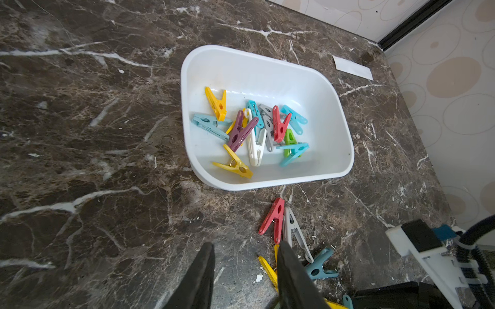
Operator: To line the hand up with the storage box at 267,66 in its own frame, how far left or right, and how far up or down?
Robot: Right 3.2 cm / up 8.1 cm.
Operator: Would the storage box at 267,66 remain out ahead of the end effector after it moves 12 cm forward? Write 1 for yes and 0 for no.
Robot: 1
